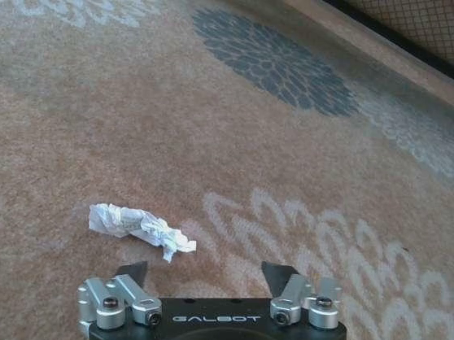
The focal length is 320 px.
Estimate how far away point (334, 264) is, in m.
0.302
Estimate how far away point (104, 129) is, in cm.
30.3
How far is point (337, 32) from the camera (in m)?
1.055
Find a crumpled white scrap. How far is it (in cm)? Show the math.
Pixel: (141, 226)
Edges: (89, 208), (192, 251)
Size in pixels = √((192 - 89)² + (251 - 208)²) = 112 px
Actual size ≈ 7.6 cm
Distance from the camera = focal length · actual size / size in pixels = 320 · 7.6 / 112 = 21.7 cm
